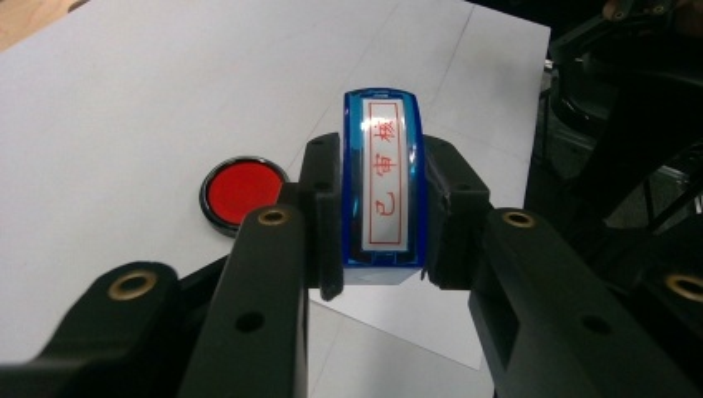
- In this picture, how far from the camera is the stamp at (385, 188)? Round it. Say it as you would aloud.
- nine centimetres
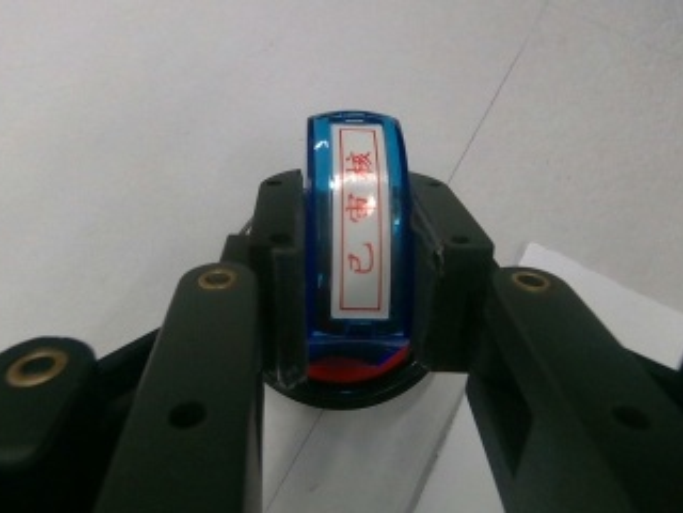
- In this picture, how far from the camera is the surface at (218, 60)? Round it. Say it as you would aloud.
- eighteen centimetres
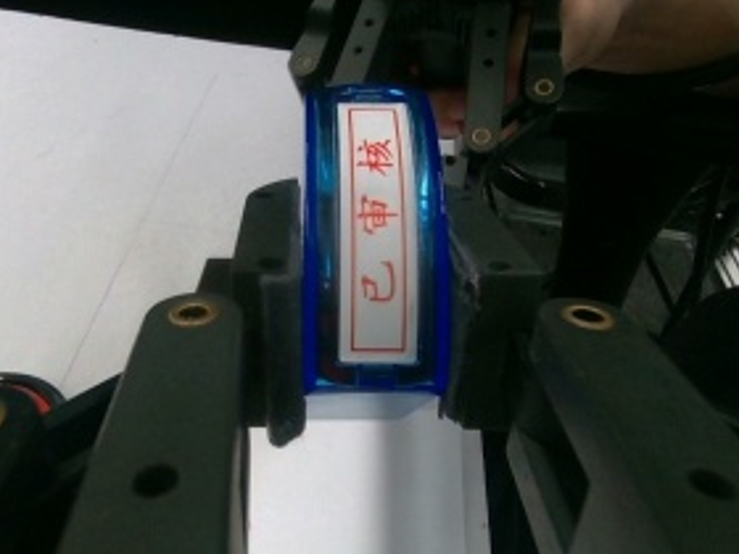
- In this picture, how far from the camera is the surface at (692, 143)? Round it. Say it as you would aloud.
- thirty-six centimetres
